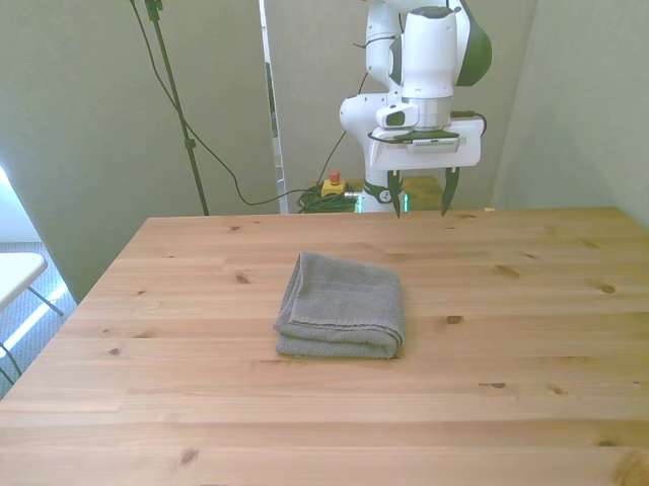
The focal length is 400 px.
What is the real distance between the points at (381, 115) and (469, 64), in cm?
18.1
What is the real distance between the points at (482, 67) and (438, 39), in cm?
14.1
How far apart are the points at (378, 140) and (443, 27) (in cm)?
19.1
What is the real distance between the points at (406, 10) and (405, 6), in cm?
1.1
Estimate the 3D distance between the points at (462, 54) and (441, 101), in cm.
11.7
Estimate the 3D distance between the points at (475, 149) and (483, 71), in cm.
14.1
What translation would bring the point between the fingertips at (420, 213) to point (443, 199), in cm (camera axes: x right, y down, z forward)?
3.9, -2.3, -2.1
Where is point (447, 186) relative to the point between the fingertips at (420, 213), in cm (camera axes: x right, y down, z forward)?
4.2, -4.6, -3.7
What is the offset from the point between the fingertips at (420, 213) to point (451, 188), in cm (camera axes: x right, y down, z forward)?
5.0, -4.3, -3.5
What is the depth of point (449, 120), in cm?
67.5
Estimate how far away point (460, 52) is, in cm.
69.0
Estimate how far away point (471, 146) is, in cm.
70.4
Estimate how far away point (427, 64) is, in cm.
62.2
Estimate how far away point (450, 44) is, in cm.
61.4
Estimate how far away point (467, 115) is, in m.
0.693
